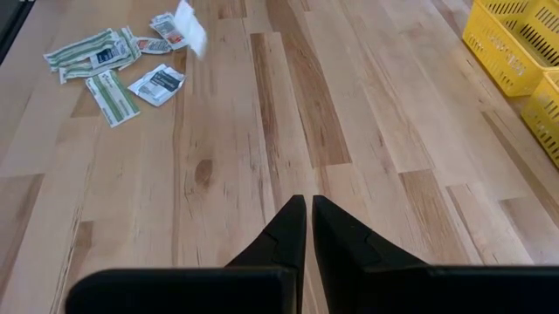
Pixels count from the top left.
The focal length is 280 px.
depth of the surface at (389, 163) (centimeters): 29.8
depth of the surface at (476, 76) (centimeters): 37.7
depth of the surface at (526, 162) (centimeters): 30.5
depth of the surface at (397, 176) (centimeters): 29.0
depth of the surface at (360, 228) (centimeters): 7.5
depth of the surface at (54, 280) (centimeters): 22.4
